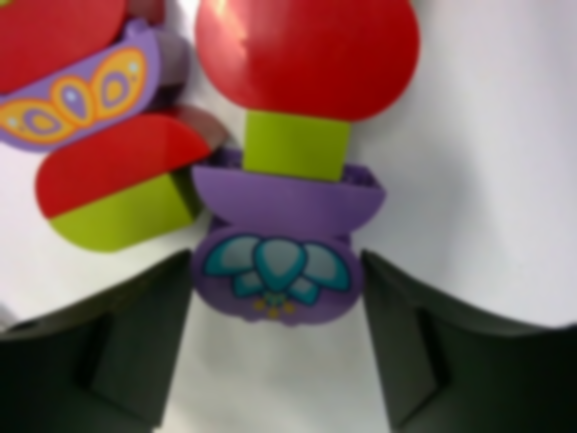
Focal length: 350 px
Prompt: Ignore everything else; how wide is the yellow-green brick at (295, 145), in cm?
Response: 1.8 cm.

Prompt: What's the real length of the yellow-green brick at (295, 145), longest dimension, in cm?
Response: 3.1 cm.

